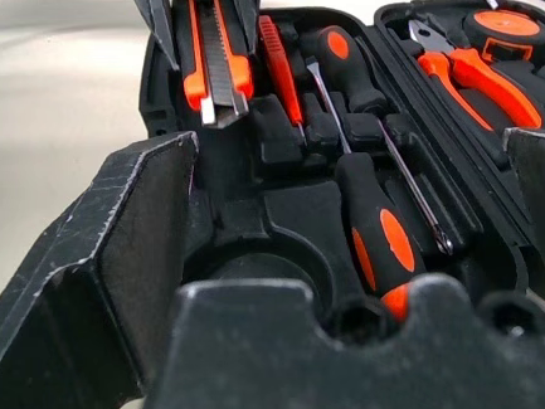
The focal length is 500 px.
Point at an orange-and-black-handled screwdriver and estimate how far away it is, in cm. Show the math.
Location: (340, 59)
Opposite edges: (329, 83), (365, 64)
Apparent size = √((365 − 329)² + (83 − 64)²) = 41 px
True size ≈ 2.5 cm
Distance = focal length × true size / apparent size = 500 × 2.5 / 41 = 30.5 cm
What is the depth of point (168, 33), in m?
0.239
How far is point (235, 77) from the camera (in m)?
0.227
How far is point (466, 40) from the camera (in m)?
0.347
